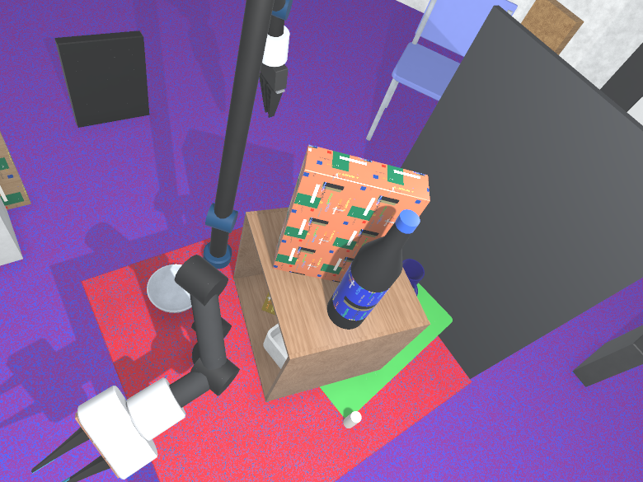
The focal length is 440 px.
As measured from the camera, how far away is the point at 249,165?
2.305 m

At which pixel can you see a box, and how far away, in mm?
(343, 211), 703 mm

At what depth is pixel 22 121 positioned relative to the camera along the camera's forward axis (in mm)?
2092

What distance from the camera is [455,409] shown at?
6.003 feet

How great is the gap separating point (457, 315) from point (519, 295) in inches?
11.33

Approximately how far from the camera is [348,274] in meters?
0.732

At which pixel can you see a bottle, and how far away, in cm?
(371, 273), 67.6 cm

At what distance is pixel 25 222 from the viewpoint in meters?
1.810

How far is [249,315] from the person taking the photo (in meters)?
1.086

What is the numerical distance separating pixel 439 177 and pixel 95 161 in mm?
1609

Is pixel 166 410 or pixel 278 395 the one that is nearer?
pixel 166 410

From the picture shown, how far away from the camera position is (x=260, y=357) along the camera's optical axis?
1035 mm

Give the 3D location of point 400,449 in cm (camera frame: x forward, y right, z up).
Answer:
(167.9, 30.1, -79.8)

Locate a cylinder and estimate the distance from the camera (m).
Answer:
(352, 419), 0.956 m

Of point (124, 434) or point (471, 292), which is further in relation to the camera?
point (471, 292)

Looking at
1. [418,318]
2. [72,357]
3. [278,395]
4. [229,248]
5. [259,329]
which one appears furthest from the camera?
[72,357]

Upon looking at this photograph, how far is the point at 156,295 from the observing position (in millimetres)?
1049

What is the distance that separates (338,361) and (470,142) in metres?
0.750

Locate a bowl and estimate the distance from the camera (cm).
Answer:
(167, 291), 107.3 cm

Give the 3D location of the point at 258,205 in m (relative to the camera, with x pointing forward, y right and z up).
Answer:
(2.169, -0.313, 0.176)

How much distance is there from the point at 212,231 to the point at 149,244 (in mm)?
978
